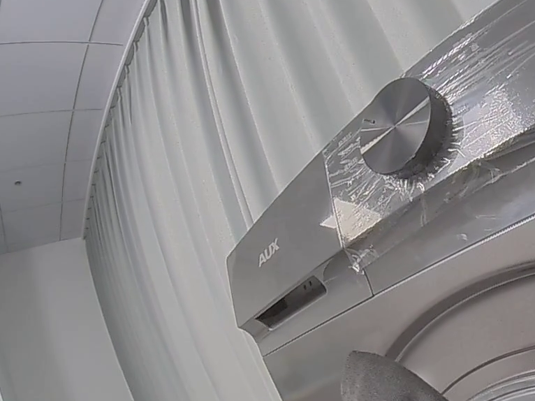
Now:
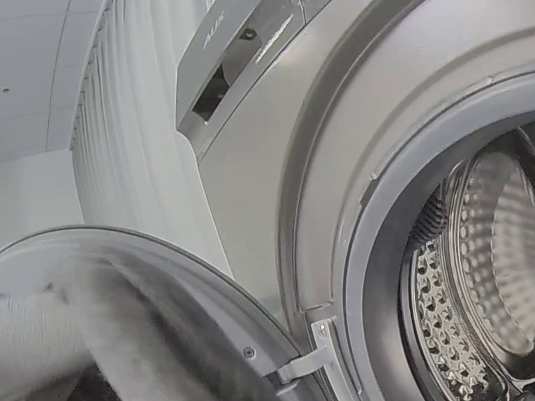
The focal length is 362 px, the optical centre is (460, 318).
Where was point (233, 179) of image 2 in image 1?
[306, 386]
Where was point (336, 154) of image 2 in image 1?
hidden
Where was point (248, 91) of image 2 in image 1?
[315, 327]
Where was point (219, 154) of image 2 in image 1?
[288, 362]
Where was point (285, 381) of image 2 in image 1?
out of view
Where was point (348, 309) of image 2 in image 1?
out of view
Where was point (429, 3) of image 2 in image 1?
[484, 306]
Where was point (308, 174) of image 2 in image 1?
out of view
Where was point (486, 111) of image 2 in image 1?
out of view
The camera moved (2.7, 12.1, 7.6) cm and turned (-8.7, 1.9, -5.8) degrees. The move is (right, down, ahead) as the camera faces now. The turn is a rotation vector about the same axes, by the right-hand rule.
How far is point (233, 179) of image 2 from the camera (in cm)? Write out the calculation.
In image 1: (306, 386)
Lens distortion: too large to triangulate
Depth by eye ≈ 27.2 cm
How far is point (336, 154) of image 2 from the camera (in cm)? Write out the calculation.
In image 1: hidden, so can't triangulate
Depth by eye ≈ 21.7 cm
